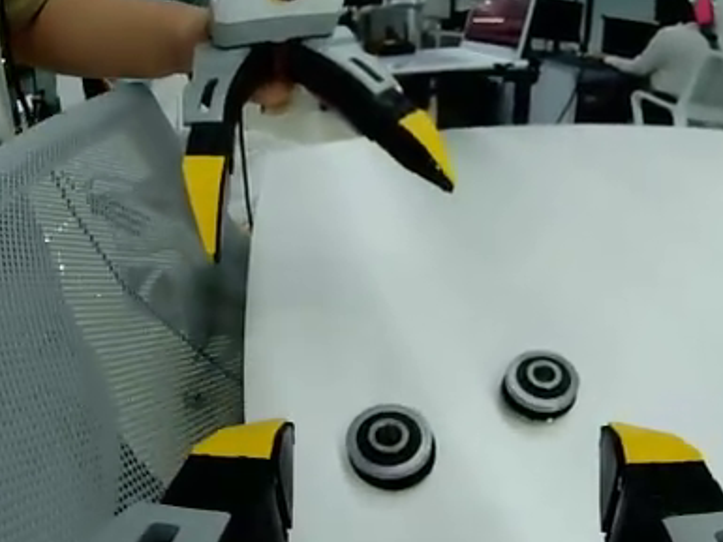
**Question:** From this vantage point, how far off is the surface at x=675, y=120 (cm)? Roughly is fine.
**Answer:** Roughly 121 centimeters

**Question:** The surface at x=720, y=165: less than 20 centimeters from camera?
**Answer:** Nope

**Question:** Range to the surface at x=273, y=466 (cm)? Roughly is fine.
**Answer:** Roughly 9 centimeters

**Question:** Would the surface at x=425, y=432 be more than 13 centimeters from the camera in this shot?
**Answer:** Yep

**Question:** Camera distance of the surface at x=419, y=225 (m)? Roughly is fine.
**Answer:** Roughly 0.37 meters

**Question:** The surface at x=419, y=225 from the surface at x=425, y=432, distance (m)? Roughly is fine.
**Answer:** Roughly 0.22 meters

